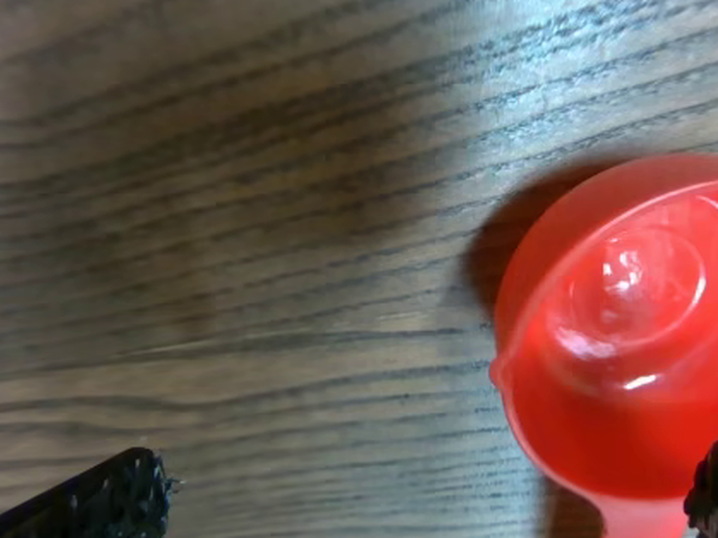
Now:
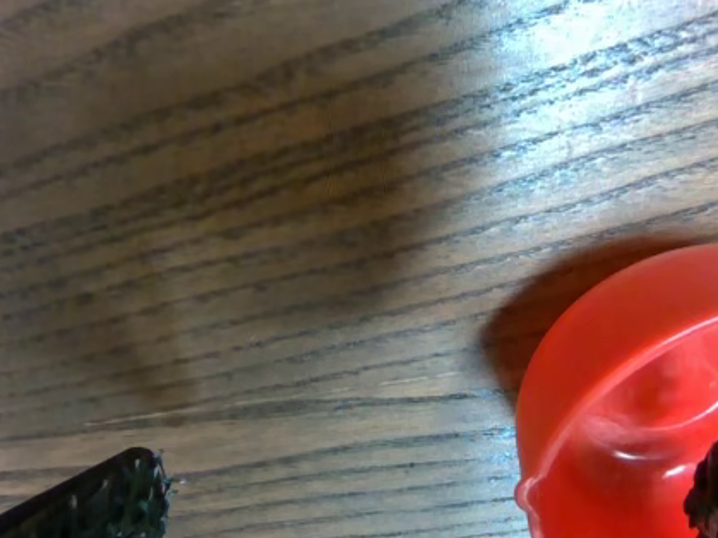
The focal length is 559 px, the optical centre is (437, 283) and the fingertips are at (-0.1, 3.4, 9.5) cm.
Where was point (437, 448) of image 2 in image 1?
[429, 380]
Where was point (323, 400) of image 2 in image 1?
[325, 333]
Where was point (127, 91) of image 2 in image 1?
[154, 48]
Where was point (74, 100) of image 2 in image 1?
[106, 56]
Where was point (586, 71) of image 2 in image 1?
[559, 30]
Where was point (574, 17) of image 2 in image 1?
out of view
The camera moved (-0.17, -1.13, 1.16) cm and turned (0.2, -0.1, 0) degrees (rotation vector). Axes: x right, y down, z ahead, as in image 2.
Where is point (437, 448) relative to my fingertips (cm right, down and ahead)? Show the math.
In image 1: (429, 380)
Lens distortion: small
Corrected for the turn = (429, 380) rotated by (-0.2, 0.1, 0) degrees = (430, 382)
Disparity in y = 382 − 448 = -66 px
Pixels from centre = 382 − 283 = 99 px
Depth = (focal length × move down − pixels from centre × move ahead) / disparity = (559 × (-1.13) − 99 × 1.16) / (-66) = (-631.67 − 114.84) / (-66) = -746.51 / (-66) = 11.3 cm
Right of the camera = (x − centre x) × depth / focal length = (437 − 437) × 11.3 / 559 = 0.0 cm
Down from the camera = (y − centre y) × depth / focal length = (448 − 283) × 11.3 / 559 = 3.3 cm
Offset = (right, down, depth) − fingertips = (0.0, 3.3, 11.3) − (-0.1, 3.4, 9.5) = (0.1, -0.1, 1.8) cm
Between the fingers? no
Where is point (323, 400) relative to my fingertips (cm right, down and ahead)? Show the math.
In image 1: (325, 333)
Lens distortion: small
Corrected for the turn = (325, 333) rotated by (-0.2, 0.1, 0) degrees = (326, 335)
Disparity in y = 335 − 400 = -65 px
Pixels from centre = 335 − 283 = 52 px
Depth = (focal length × move down − pixels from centre × move ahead) / disparity = (559 × (-1.13) − 52 × 1.16) / (-65) = (-631.67 − 60.32) / (-65) = -691.99 / (-65) = 10.6 cm
Right of the camera = (x − centre x) × depth / focal length = (323 − 437) × 10.6 / 559 = -2.2 cm
Down from the camera = (y − centre y) × depth / focal length = (400 − 283) × 10.6 / 559 = 2.2 cm
Offset = (right, down, depth) − fingertips = (-2.2, 2.2, 10.6) − (-0.1, 3.4, 9.5) = (-2.1, -1.2, 1.1) cm
Between the fingers? maybe
